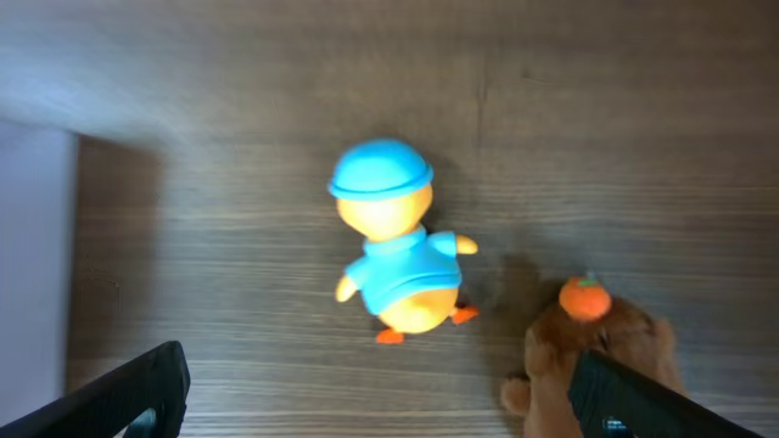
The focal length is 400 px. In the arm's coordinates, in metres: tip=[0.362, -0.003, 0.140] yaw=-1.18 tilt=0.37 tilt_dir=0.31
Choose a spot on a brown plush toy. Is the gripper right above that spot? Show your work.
Brown plush toy: pixel (590, 321)
Where the gripper would land: (379, 273)
Error right in the image ≈ 0.106 m
Error up in the image ≈ -0.023 m
Image right, in the arm's axes = (cos(yaw), sin(yaw)) = (cos(-1.18), sin(-1.18)) = (0.381, -0.925)
Image up, in the arm's axes = (-sin(yaw), cos(yaw)) = (0.925, 0.381)
Move = error right × image right + error up × image up = 0.106 × (0.381, -0.925) + (-0.023) × (0.925, 0.381) = (0.019, -0.107) m
Goal = tip + move = (0.362, -0.003) + (0.019, -0.107) = (0.381, -0.110) m
Distance to move = √(0.019² + (-0.107)²) = 0.109 m
Lined up (within 0.02 m)? 0.109 ≥ 0.02, so no
